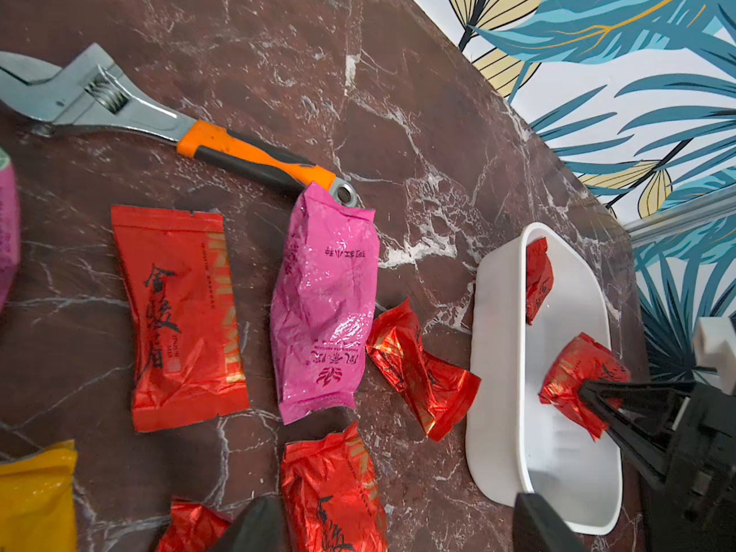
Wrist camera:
Q1. To get my fingers lined up with the red tea bag at (329, 483), which way and how far do I move sideways?
A1. left: 0.039 metres

Q2. how much further forward from the jaw tips to the red tea bag at (329, 483)
A2. about 0.093 metres

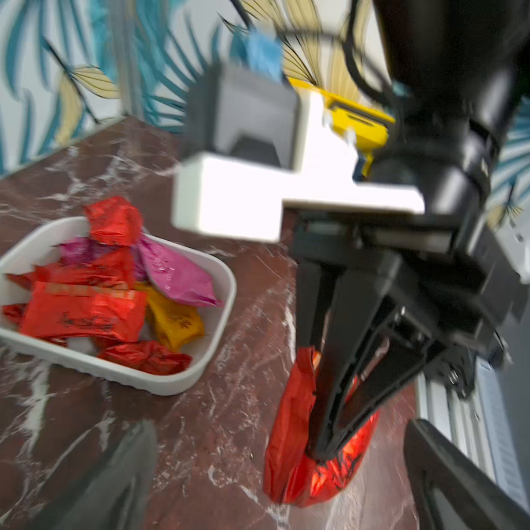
Q3. To get my fingers lined up with the red sachet at (301, 482), which way and how far do I move sideways?
A3. right: 0.009 metres

Q4. how much further forward from the jaw tips to the red tea bag at (66, 310)
A4. about 0.186 metres

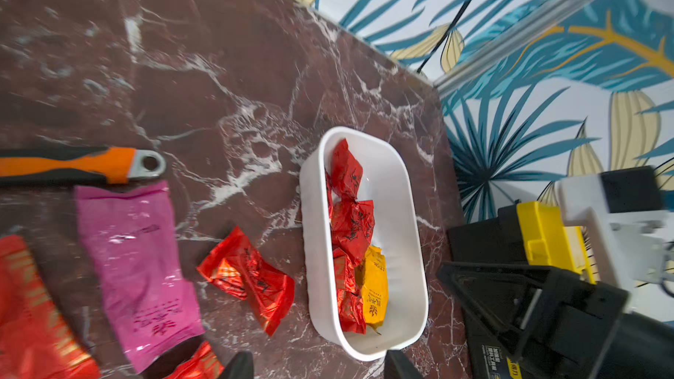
Q5. To get my fingers lined up with the red tea bag at (347, 171), which way and how far do I move sideways?
A5. right: 0.036 metres

Q6. how much further forward from the jaw tips to the red sachet at (233, 268)
A6. about 0.131 metres

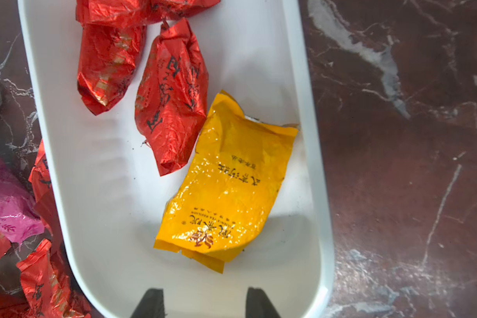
Q7. To get my fingers lined up with the yellow tea bag at (215, 215), which way and how far do I move sideways?
A7. right: 0.007 metres

Q8. how much further forward from the jaw tips to the red tea bag at (171, 94)
A8. about 0.099 metres

